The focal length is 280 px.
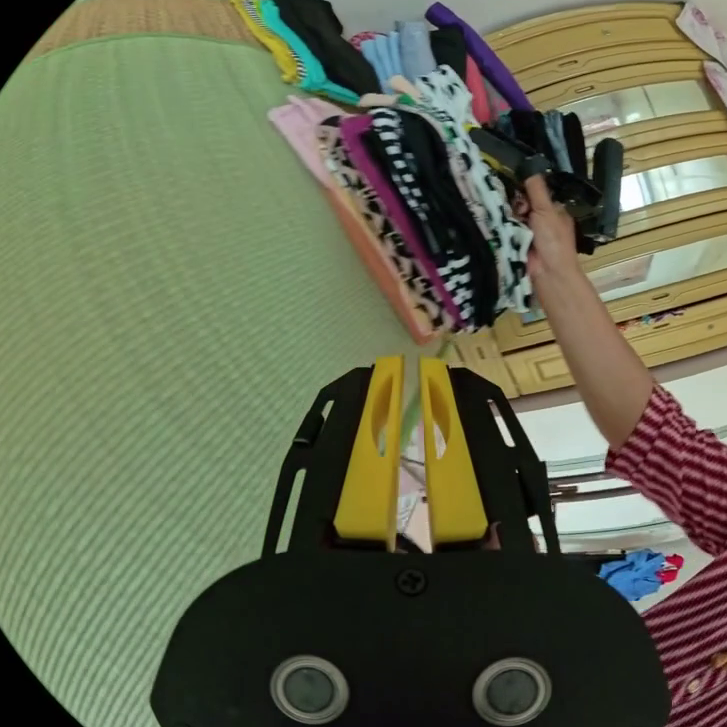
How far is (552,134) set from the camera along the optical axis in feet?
1.83

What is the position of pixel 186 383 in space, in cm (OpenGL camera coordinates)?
(-15.7, -1.7, -22.4)

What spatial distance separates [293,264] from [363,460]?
33.0 cm

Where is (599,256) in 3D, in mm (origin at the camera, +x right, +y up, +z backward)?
(1271, 612, -1109)

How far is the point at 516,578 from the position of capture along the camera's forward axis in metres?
0.04

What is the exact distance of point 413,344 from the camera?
0.51 meters

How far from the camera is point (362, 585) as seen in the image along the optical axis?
0.05m

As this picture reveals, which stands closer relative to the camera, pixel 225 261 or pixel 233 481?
pixel 233 481

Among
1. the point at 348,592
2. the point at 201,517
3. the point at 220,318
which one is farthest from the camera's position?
the point at 220,318

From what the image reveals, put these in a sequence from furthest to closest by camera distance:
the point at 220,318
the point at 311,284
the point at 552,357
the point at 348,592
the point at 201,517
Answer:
the point at 552,357 → the point at 311,284 → the point at 220,318 → the point at 201,517 → the point at 348,592

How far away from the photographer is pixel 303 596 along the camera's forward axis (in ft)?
0.15

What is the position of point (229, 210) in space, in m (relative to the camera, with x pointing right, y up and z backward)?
(-0.170, 0.183, -0.297)

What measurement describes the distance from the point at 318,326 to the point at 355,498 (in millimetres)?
307

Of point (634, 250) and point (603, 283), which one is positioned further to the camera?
point (603, 283)

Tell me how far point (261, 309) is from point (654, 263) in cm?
186.0

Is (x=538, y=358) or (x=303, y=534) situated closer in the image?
(x=303, y=534)

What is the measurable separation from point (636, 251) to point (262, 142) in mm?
1752

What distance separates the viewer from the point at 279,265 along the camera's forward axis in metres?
0.34

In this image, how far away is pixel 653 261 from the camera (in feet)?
3.01

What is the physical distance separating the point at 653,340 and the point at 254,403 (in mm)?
1991

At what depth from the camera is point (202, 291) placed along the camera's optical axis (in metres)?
0.26

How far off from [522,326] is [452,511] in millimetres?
1818

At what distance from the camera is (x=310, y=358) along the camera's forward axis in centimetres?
33.5
